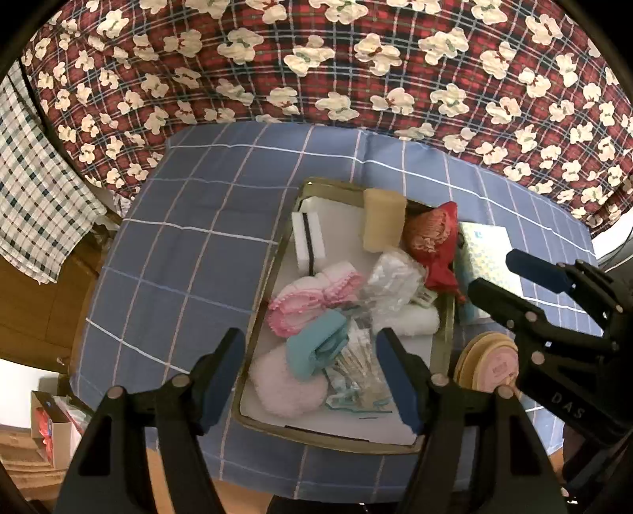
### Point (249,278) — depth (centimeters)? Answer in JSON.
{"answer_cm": 28.5}

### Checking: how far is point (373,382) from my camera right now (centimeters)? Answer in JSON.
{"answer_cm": 21.0}

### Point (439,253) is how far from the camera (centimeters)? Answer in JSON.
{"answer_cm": 23.4}

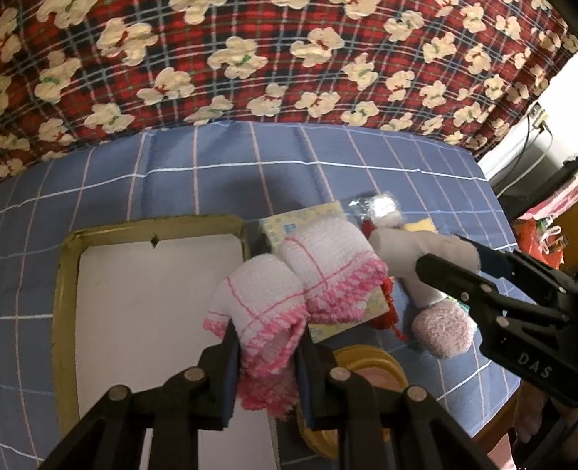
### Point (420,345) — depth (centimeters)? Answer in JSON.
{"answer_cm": 27.2}

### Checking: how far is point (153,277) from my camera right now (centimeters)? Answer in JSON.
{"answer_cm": 23.2}

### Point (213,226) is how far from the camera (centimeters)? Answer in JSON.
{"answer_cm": 25.1}

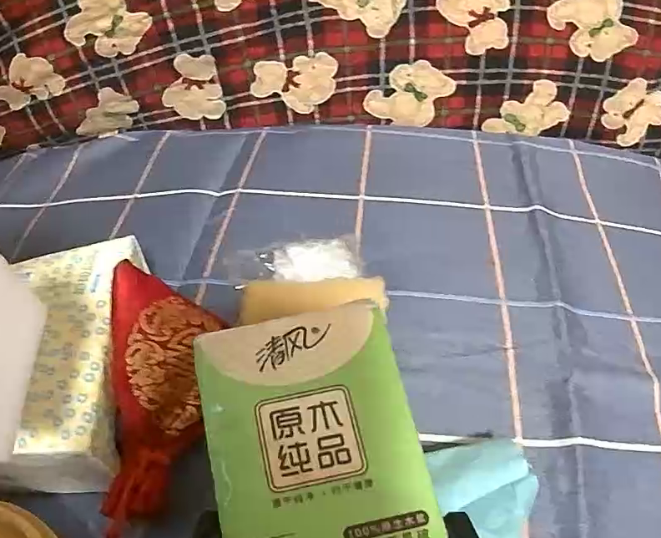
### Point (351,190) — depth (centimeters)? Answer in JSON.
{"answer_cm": 37.5}

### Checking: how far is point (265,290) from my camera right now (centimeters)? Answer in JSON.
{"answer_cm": 22.8}

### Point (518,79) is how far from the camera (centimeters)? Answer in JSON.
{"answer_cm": 39.9}

